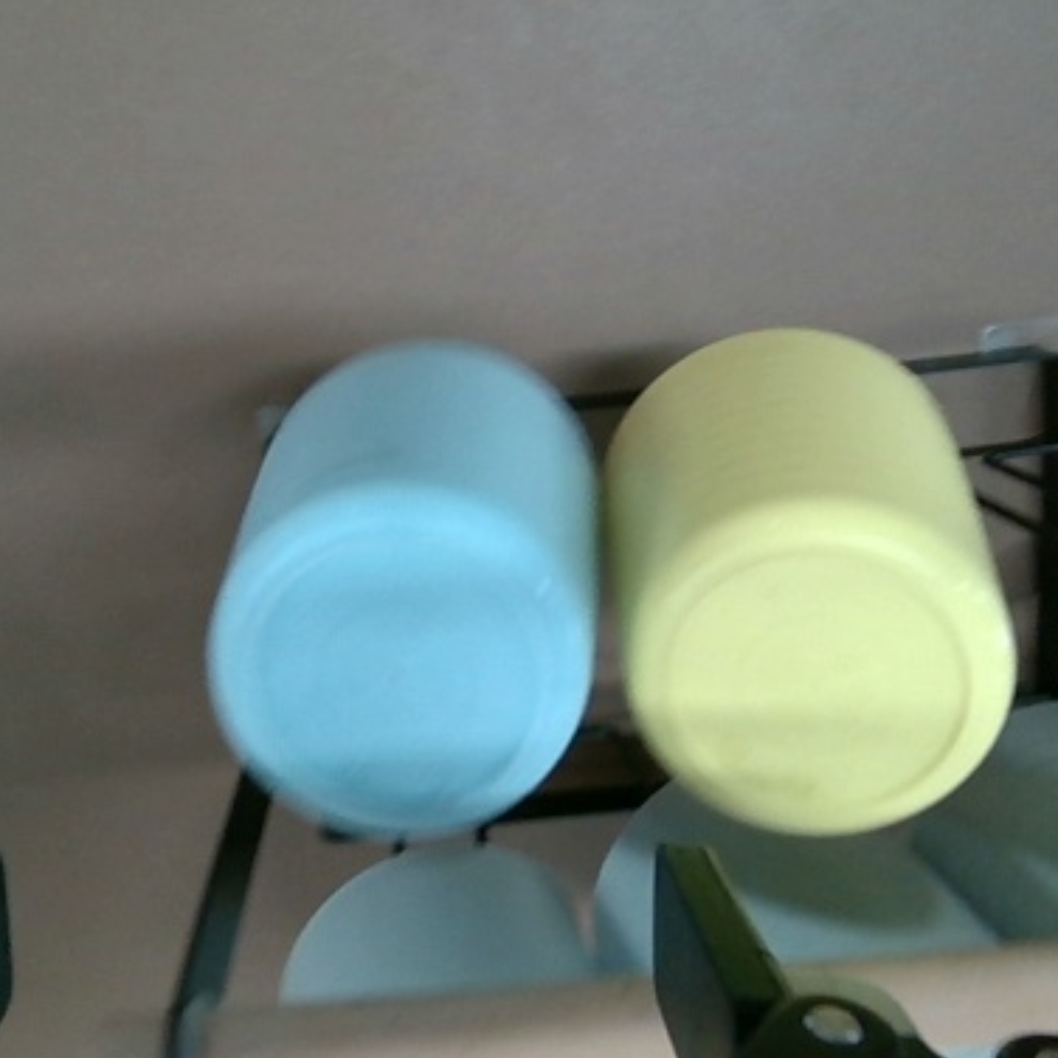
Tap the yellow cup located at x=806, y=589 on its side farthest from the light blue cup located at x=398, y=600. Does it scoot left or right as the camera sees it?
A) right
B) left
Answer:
B
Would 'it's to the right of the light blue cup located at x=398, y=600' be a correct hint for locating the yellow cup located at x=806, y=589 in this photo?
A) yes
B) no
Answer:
A
